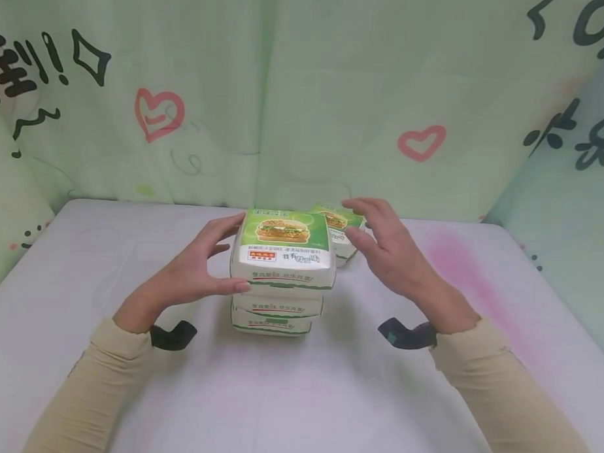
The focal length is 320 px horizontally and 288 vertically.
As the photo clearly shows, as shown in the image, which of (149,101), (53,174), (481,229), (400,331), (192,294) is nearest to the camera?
(192,294)

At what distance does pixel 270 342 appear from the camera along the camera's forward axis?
1.632 ft

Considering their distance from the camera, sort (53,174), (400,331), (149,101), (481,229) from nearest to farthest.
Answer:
(400,331)
(149,101)
(53,174)
(481,229)

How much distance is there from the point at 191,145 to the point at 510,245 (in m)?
0.702

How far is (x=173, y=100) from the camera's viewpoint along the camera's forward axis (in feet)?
1.810

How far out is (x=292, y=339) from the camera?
50.4 centimetres

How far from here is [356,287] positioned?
598mm

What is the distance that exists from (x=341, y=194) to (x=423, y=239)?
20.9 centimetres

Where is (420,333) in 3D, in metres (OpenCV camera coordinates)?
(0.131, 0.135, 0.392)

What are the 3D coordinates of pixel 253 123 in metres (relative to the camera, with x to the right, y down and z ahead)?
(-0.089, -0.209, 0.571)

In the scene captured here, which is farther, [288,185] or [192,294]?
[288,185]

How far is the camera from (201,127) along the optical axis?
0.588m

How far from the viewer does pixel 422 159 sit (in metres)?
0.673

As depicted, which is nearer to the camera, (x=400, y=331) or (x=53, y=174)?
(x=400, y=331)

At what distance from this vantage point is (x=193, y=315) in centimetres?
50.4

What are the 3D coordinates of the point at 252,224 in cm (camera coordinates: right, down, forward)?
(-6.2, -0.3, 39.0)

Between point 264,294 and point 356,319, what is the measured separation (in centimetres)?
21.7

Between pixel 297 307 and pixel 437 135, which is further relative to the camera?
pixel 437 135

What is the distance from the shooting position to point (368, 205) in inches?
16.83

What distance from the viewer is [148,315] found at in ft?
1.116

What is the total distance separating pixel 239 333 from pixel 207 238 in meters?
0.203

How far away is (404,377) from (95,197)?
71.8 cm

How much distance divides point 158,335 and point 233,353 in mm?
144
